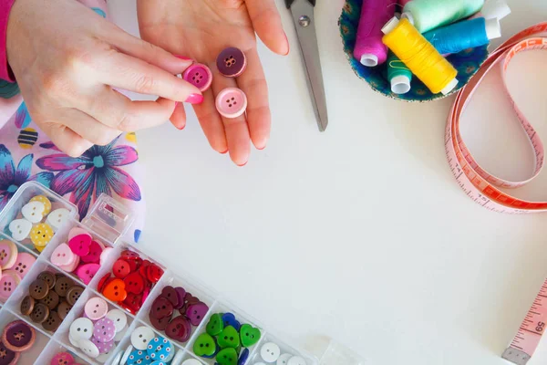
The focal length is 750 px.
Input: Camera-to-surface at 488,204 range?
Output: around 50.4 centimeters
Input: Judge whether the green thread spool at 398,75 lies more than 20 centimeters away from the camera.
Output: yes
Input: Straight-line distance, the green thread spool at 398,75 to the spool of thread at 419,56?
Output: around 1.9 centimeters
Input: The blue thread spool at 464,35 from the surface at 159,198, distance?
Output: around 23.2 centimeters
